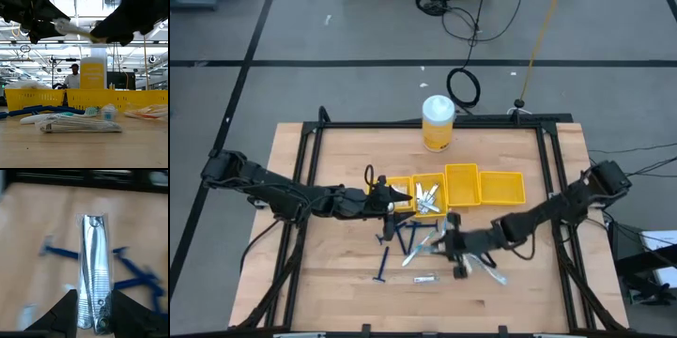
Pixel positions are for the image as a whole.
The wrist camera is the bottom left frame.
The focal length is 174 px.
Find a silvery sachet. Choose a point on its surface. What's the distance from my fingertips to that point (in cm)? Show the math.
Where the fingertips would meet: at (92, 296), depth ≈ 10.9 cm
Silvery sachet: at (94, 271), depth ≈ 9.8 cm
Forward = object depth - fingertip depth = 9.8 - 10.9 = -1.1 cm
Right of the fingertips ≈ 0.0 cm
Down from the fingertips ≈ -1.6 cm
Distance = √(forward² + right² + down²) = √((-1.1)² + 0.0² + (-1.6)²) = 1.9 cm
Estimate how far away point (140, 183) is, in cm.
45.1
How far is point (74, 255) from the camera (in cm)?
29.2
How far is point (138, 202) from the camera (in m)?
0.42
